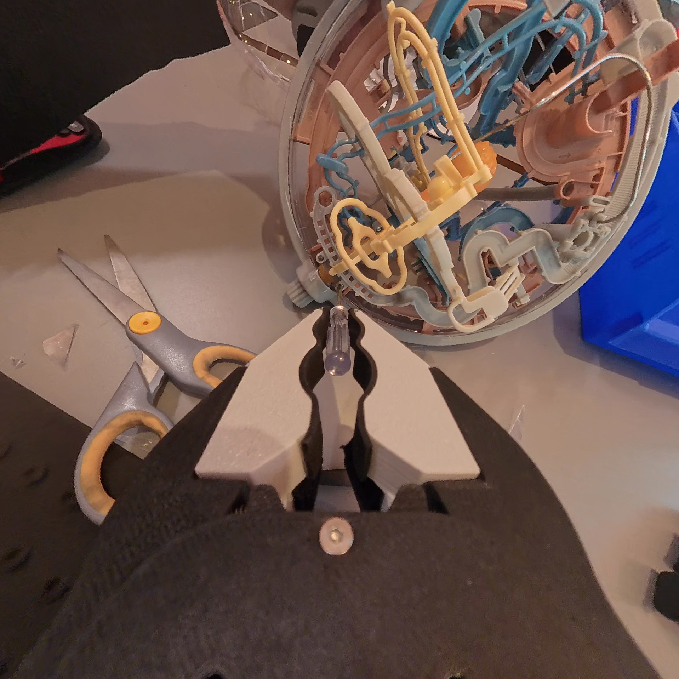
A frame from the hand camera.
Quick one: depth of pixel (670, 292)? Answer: about 18.1 cm
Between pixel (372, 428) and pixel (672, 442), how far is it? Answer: about 28.9 cm
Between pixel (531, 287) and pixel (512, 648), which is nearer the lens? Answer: pixel (512, 648)
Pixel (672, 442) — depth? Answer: about 21.7 cm
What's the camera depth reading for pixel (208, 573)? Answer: about 4.5 cm
